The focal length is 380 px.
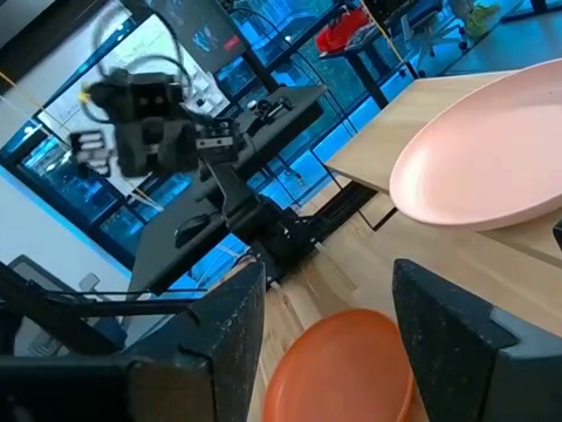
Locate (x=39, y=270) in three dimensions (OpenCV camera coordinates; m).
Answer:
(-1.377, 0.337, 2.199)

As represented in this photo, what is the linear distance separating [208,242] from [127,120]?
0.60 metres

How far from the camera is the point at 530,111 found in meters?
0.32

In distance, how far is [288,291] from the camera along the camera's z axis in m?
0.67

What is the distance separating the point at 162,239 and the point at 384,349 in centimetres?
93.1

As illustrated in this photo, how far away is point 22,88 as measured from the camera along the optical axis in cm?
283.7

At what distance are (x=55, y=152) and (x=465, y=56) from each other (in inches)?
130.53

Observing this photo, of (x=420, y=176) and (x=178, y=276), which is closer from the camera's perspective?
(x=420, y=176)

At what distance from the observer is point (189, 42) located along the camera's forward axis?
122.2cm

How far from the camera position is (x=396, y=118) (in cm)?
52.6

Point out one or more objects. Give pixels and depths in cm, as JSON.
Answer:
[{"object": "pink plate", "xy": [521, 154], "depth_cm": 29.2}]

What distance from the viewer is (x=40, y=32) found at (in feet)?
9.01

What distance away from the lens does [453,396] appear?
2.82 inches

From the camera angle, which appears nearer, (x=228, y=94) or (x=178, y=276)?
(x=178, y=276)

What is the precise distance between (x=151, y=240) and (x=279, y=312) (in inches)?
31.39

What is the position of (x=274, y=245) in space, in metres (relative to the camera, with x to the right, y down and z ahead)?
(-0.011, 0.063, 0.701)

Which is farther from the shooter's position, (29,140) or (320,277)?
(29,140)

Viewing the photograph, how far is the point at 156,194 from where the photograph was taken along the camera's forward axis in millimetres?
3219
